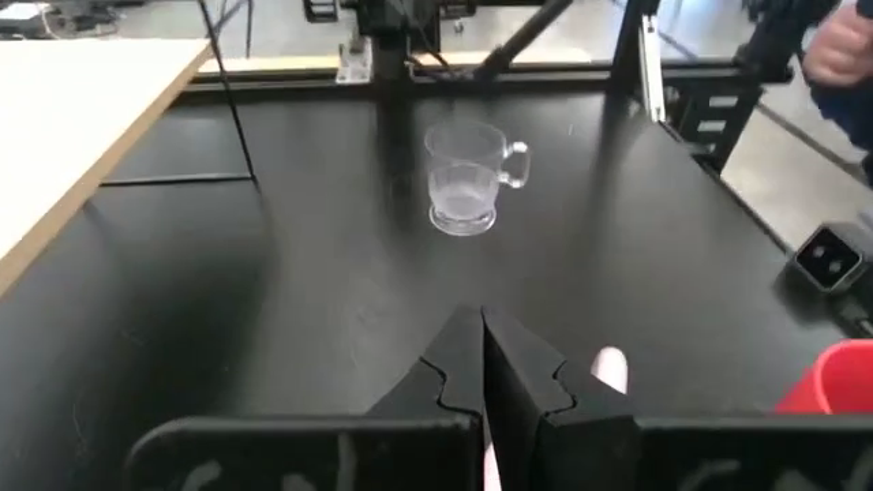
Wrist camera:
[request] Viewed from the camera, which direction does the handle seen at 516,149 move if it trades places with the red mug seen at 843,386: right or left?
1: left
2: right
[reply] 2
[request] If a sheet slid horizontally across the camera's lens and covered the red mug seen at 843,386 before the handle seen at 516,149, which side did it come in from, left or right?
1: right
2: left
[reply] 1
